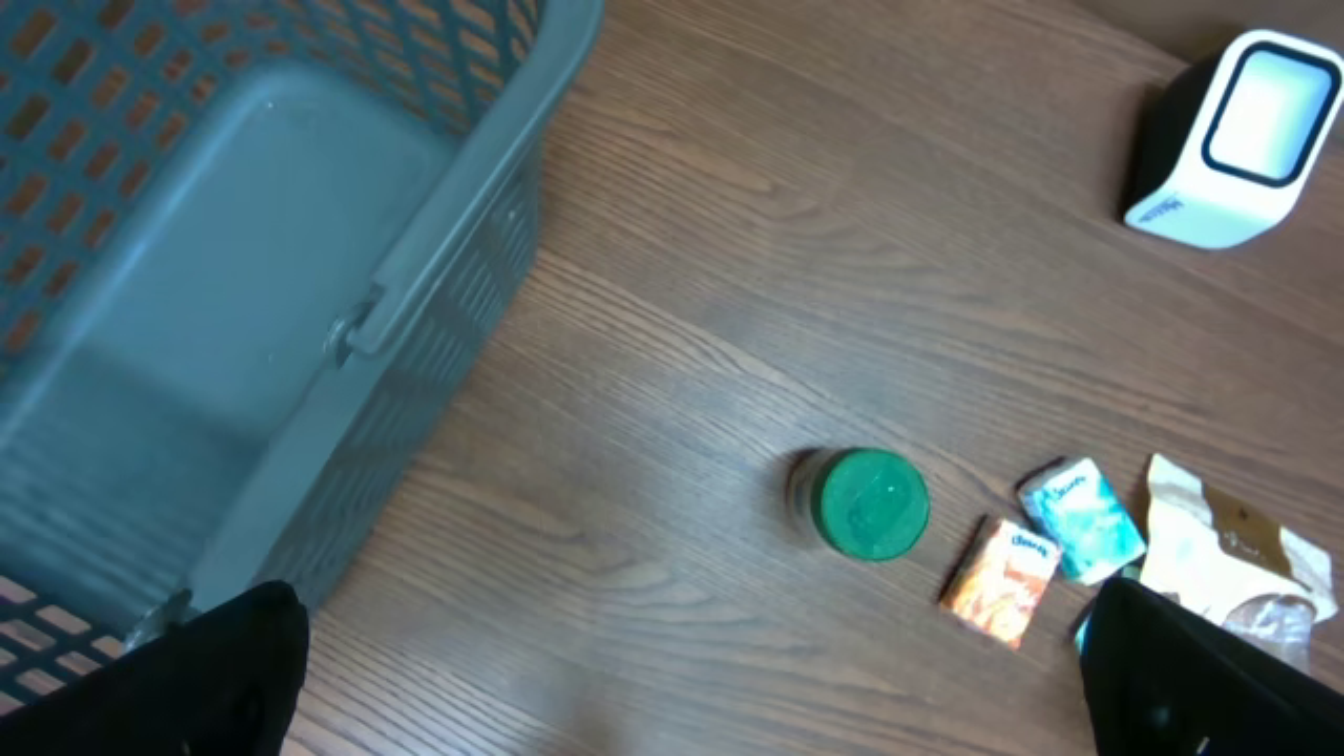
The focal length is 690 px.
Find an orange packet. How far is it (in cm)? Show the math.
Pixel: (992, 599)
Edge pixels: (977, 629), (1026, 530)
Span in pixels = sqrt((1026 - 977)**2 + (629 - 530)**2) = 110 px
Actual span ~ 7.5 cm
Depth = focal length * actual span / span in pixels = 690 * 7.5 / 110 = 47.0 cm
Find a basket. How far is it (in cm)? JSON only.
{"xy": [274, 154], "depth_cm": 47.5}
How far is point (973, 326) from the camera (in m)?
0.502
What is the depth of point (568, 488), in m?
0.466
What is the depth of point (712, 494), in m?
0.473
